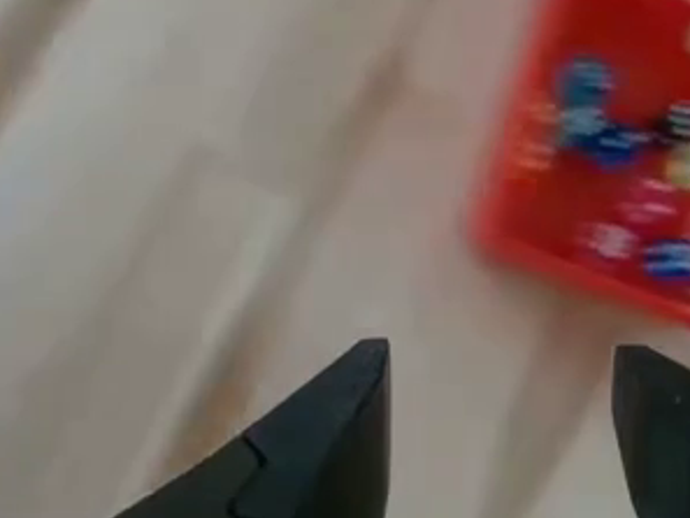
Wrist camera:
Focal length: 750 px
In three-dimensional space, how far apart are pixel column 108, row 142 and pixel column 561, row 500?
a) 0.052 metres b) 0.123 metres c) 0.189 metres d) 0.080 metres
c)

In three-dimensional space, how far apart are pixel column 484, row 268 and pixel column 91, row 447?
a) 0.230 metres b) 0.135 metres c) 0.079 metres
b)

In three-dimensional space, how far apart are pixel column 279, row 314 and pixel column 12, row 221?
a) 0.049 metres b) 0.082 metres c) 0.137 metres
b)

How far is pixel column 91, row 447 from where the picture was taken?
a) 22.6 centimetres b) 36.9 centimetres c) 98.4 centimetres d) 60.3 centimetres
a)

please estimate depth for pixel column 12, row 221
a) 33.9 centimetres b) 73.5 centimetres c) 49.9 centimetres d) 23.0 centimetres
d)

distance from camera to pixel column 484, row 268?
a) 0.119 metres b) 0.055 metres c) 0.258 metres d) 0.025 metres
c)

